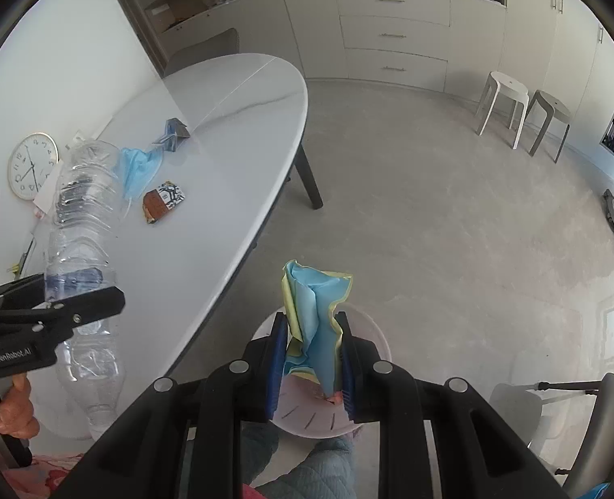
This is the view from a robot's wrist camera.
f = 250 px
What's the camera's distance to the spot at column 168, row 89? Tell me briefly. Answer: Around 24.5 in.
Could you estimate how far the spot at column 181, row 301 is from the camera? Answer in a sentence. Answer: The spot at column 181, row 301 sits about 9.2 in away.
Let me know whether the spot at column 164, row 251 is farther from the camera than 5.3 in. Write 1 for yes and 0 for no. Answer: 1
What is the depth value of the spot at column 416, row 232? Tell me briefly. Answer: 40.1 in from the camera.
